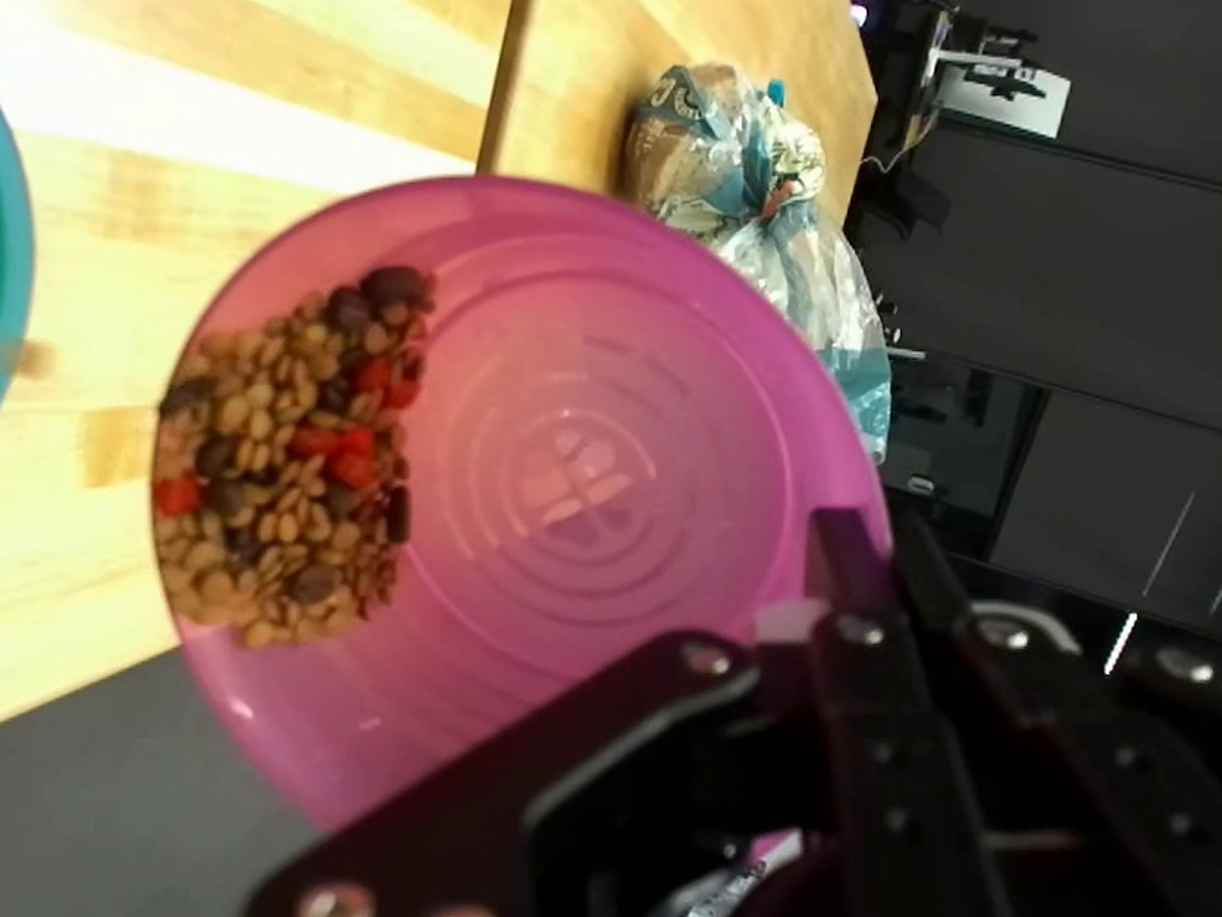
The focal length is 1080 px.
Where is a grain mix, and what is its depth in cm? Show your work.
Pixel: (287, 482)
Endpoints: (262, 647), (303, 299)
Span in pixels = sqrt((303 - 262)^2 + (647 - 299)^2) = 350 px
Actual span: about 5.7 cm
Depth = focal length * actual span / span in pixels = 1080 * 5.7 / 350 = 17.6 cm
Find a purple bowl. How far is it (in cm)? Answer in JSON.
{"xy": [602, 379], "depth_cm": 18.3}
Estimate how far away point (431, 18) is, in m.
0.433
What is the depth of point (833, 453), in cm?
18.0
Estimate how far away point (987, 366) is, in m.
5.333
